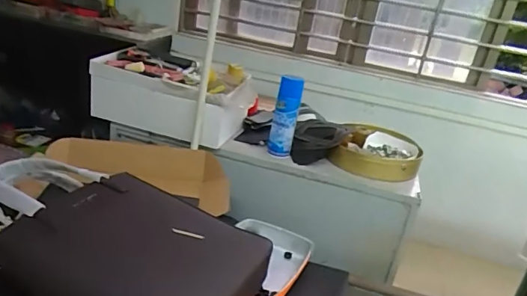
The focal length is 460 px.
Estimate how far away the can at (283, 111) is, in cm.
124.9
